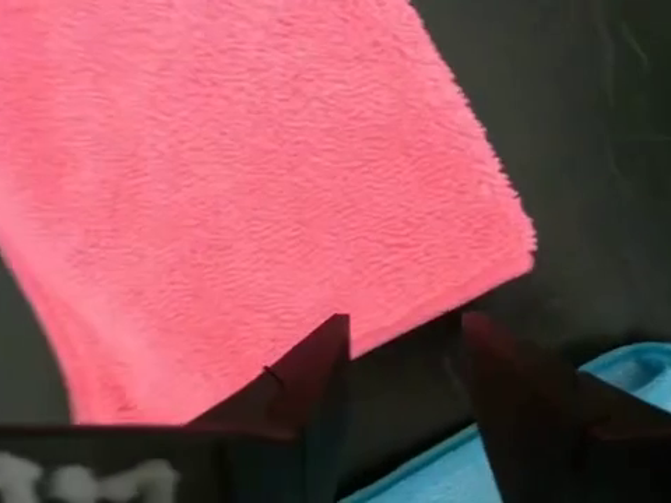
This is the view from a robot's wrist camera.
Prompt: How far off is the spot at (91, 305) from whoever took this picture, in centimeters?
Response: About 15.8 cm from the camera.

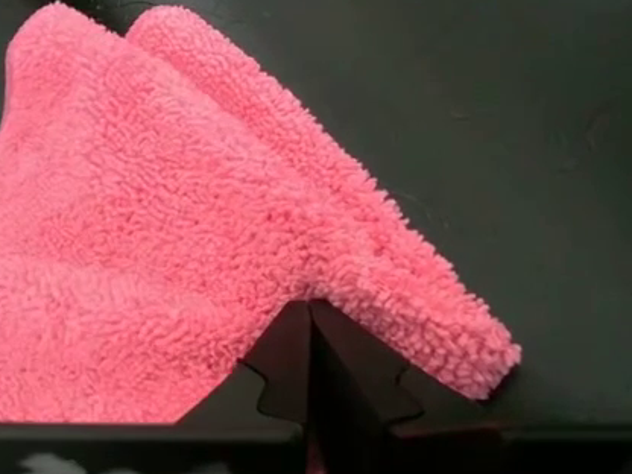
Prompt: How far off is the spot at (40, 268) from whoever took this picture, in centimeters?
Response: About 12.4 cm from the camera.

